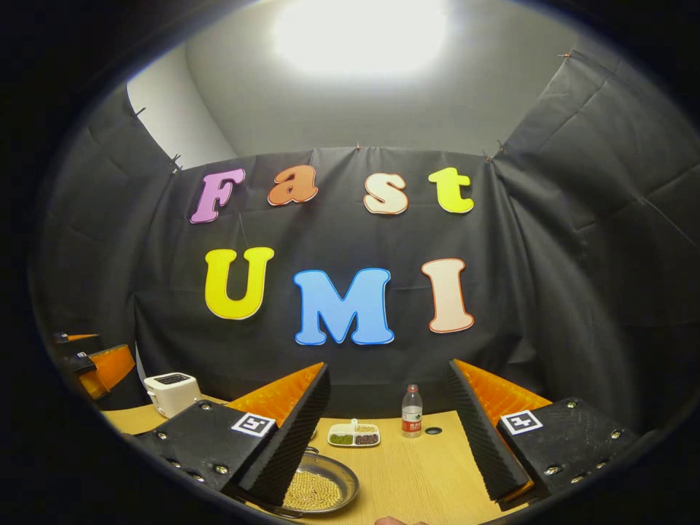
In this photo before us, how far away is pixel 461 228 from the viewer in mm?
851

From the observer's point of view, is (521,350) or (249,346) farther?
(249,346)

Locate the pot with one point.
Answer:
[315, 490]

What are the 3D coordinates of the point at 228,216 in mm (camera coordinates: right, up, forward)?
(-575, 239, 974)

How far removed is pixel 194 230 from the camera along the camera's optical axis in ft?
3.10

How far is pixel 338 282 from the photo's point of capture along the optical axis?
2.765ft

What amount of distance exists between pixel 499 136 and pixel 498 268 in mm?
2018

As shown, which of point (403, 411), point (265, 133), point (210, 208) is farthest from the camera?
point (265, 133)

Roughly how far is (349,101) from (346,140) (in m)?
0.56

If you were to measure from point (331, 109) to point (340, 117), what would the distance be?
5.30 inches

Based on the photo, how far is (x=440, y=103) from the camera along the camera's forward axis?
1541 mm

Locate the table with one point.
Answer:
(421, 475)

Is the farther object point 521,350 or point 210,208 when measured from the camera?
point 210,208

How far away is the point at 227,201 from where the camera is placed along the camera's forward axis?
99.0 cm

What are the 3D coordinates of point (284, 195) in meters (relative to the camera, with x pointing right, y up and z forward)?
(-0.308, 0.340, 1.000)

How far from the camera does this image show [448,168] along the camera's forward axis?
95.8 cm

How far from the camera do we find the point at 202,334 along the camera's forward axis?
82.8cm

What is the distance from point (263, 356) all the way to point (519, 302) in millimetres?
984

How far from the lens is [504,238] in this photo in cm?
77.6

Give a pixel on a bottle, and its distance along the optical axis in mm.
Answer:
[412, 410], 529 mm
